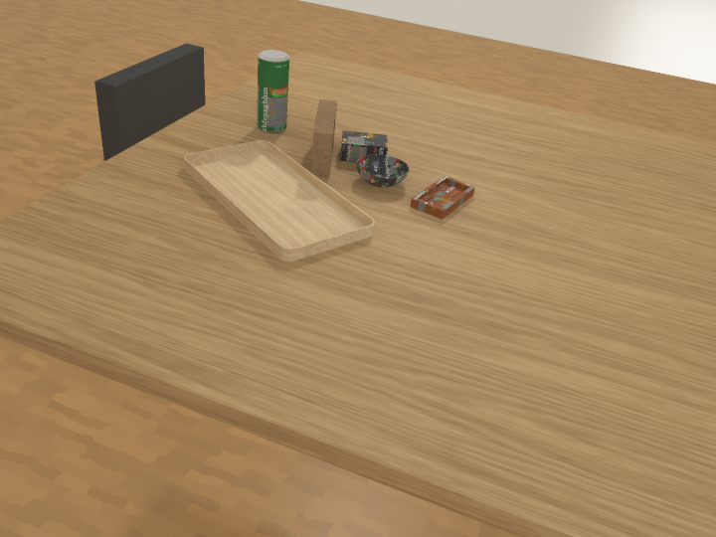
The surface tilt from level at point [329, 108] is 1°.
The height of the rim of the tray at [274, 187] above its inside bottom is 1.7 cm.
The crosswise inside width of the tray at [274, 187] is 14.8 cm.
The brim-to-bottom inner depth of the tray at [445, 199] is 0.8 cm.
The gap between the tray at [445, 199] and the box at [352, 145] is 10.4 cm.
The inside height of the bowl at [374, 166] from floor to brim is 2.3 cm.
